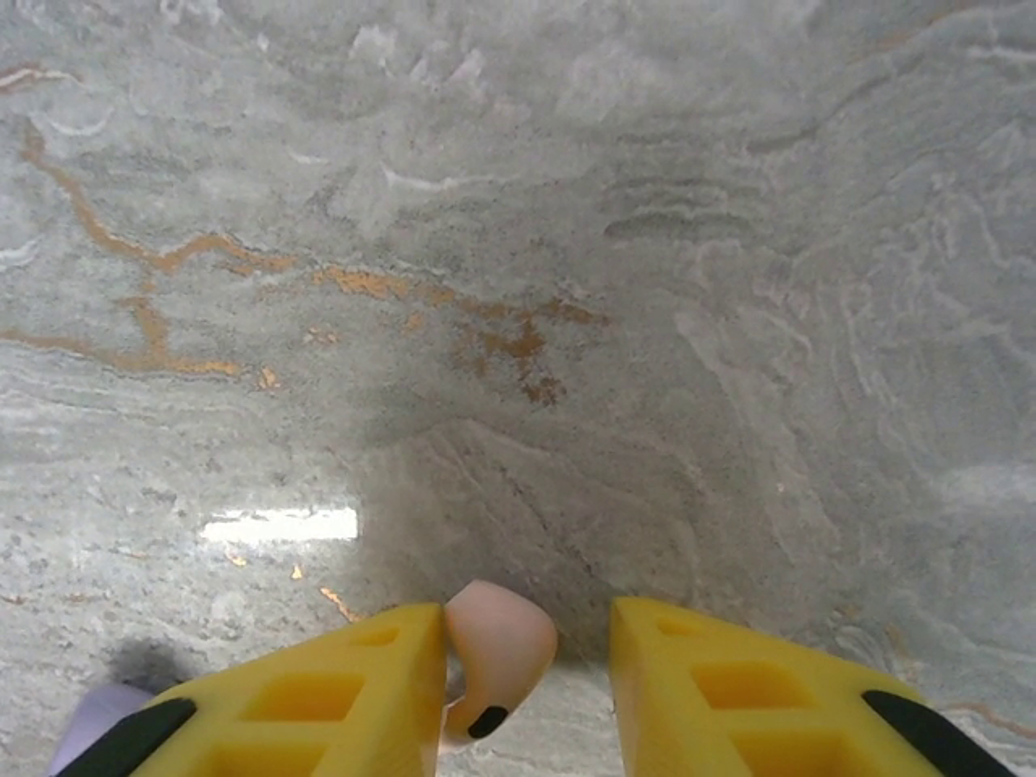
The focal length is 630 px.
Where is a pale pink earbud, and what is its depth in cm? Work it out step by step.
Pixel: (502, 635)
Endpoints: (497, 728), (502, 588)
Span in the image = sqrt((502 - 497)^2 + (728 - 588)^2) = 140 px
Physical span: about 1.9 cm
Depth = focal length * physical span / span in the image = 630 * 1.9 / 140 = 8.6 cm
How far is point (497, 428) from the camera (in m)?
0.09
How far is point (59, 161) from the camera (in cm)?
8.1
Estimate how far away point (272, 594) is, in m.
0.10
